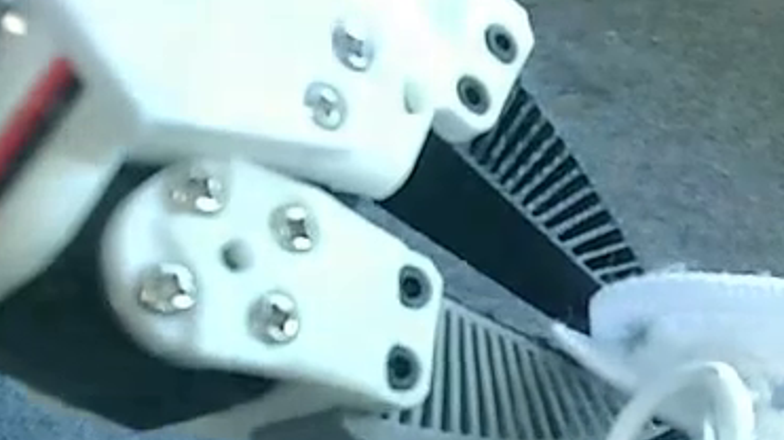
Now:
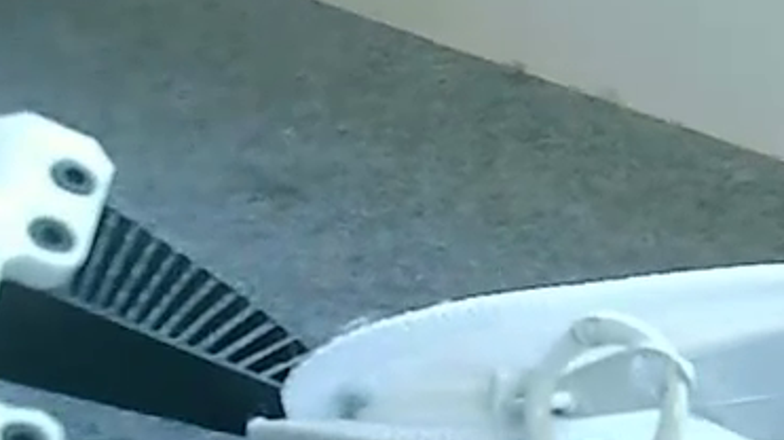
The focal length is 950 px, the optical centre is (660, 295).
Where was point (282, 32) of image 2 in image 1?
out of view
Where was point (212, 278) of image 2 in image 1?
[577, 167]
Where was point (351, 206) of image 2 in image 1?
[650, 116]
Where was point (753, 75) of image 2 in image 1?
out of view
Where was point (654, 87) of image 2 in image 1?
out of view
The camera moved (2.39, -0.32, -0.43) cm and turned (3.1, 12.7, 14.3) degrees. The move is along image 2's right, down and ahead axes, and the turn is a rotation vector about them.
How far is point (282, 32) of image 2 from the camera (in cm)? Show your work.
Match in image 1: out of view, so can't triangulate
Estimated depth ≈ 57.8 cm
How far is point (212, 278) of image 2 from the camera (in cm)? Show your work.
Match in image 1: (577, 167)
Lens distortion: small
Corrected for the turn = (577, 167) rotated by (-3.1, -12.7, -14.3) degrees = (336, 266)
Shift in x = 336 - 212 = 124 px
Pixels from centre = 336 - 660 = -324 px
Depth = (focal length × move right - pixels from centre × move ahead) / shift = (950 × 2.39 - (-324) × (-0.43)) / 124 = (2270.5 - 139.32) / 124 = 2131.18 / 124 = 17.2 cm
